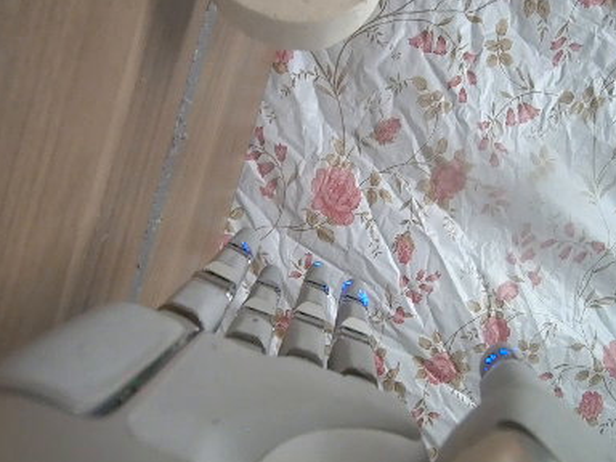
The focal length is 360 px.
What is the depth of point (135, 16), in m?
0.174
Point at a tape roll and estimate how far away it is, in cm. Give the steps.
Pixel: (297, 15)
Edge pixels: (220, 11), (372, 11)
Span in pixels = 372 - 220 = 152 px
Actual span ~ 8.0 cm
Depth = focal length * actual span / span in pixels = 360 * 8.0 / 152 = 18.9 cm
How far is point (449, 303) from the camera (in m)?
0.560
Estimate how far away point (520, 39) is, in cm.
52.5
